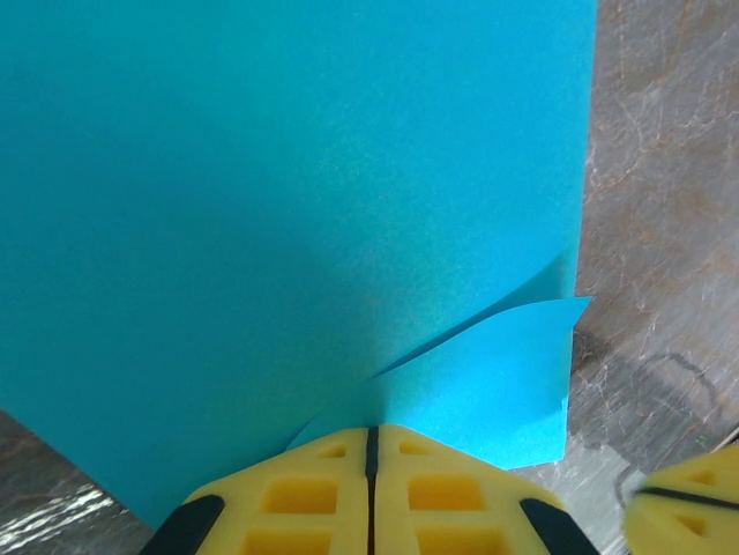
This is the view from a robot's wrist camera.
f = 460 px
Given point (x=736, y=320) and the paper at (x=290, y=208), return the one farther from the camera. Point (x=736, y=320)
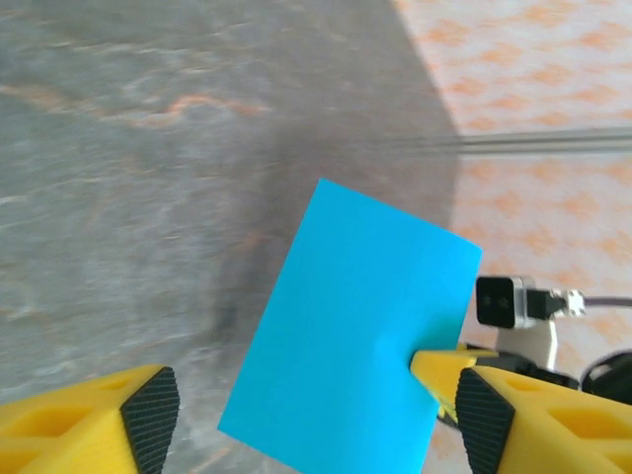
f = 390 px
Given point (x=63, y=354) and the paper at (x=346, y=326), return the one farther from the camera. The paper at (x=346, y=326)
